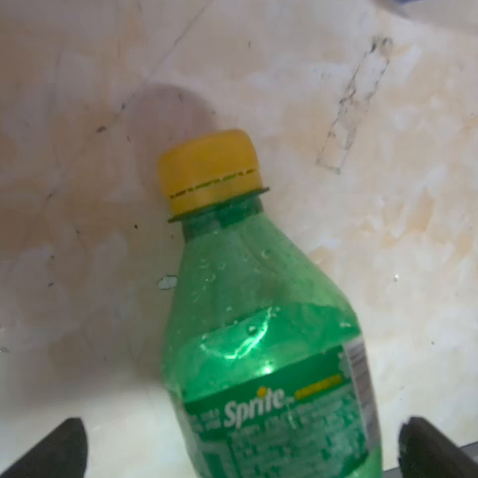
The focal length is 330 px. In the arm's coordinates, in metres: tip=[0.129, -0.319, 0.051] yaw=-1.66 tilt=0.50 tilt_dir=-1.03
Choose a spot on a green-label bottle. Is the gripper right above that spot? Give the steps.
Green-label bottle: at (265, 368)
Spot straight below the gripper: (242, 437)
Error right in the picture ≈ 0.003 m
Error up in the picture ≈ 0.023 m
Picture right, in the arm's axes = (cos(yaw), sin(yaw)) = (cos(-1.66), sin(-1.66)) = (-0.089, -0.996)
Picture up, in the arm's axes = (-sin(yaw), cos(yaw)) = (0.996, -0.089)
Move = error right * picture right + error up * picture up = 0.003 * (-0.089, -0.996) + 0.023 * (0.996, -0.089) = (0.023, -0.005) m
Target = tip + move = (0.129, -0.319) + (0.023, -0.005) = (0.152, -0.324) m
Length of the move = sqrt(0.023^2 + (-0.005)^2) = 0.024 m
Lined up (within 0.02 m)? 0.024 >= 0.02, so no
